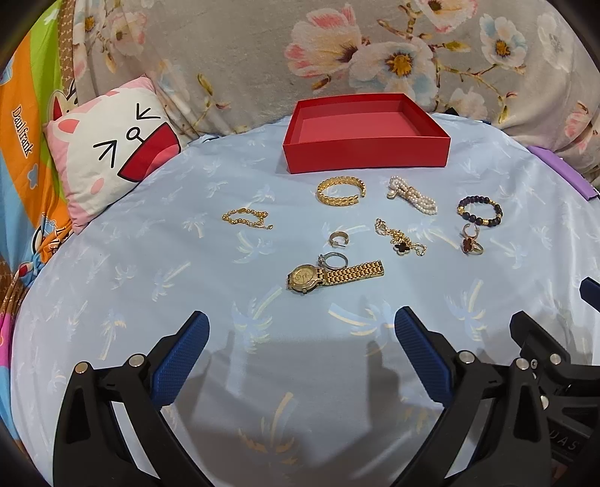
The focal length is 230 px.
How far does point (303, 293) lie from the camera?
0.553 feet

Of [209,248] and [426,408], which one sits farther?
[209,248]

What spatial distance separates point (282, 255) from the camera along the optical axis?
203mm

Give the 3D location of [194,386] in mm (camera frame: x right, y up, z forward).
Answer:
(-71, -95, 120)

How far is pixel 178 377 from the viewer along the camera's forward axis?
72 mm

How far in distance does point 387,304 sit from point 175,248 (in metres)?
0.222

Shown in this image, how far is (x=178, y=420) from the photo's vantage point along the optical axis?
0.328 ft

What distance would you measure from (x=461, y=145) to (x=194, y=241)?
1.533 ft

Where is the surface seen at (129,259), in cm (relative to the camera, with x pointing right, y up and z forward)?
(-21.5, -2.1, 23.2)

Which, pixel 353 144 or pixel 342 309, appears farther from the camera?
pixel 353 144

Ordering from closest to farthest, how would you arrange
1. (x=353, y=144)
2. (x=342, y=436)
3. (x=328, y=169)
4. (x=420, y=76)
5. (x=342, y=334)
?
(x=342, y=436) → (x=342, y=334) → (x=353, y=144) → (x=328, y=169) → (x=420, y=76)

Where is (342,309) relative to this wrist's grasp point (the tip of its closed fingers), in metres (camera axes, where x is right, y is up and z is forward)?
(0.029, -0.012, 0.023)

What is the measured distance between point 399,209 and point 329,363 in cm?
17.4

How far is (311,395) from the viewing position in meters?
0.112

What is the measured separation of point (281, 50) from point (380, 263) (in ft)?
1.672

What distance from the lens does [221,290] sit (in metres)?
0.181

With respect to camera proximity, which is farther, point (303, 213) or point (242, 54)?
point (242, 54)

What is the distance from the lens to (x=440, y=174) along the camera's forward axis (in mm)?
274

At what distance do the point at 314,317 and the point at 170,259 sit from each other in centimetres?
16.8

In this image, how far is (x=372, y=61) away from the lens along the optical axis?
38.6cm

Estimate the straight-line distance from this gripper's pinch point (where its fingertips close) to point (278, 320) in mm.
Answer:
34

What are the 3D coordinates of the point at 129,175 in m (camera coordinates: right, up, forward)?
(-0.387, 0.154, 0.401)

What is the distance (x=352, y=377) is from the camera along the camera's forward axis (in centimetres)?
11.6

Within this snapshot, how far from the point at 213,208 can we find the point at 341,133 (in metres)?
0.272

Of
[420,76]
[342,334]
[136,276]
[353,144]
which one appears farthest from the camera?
[420,76]

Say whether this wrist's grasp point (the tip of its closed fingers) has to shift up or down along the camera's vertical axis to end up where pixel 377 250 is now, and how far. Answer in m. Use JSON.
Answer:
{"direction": "up", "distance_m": 0.028}

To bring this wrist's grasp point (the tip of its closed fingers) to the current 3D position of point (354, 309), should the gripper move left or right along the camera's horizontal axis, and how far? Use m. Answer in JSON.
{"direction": "right", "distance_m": 0.038}
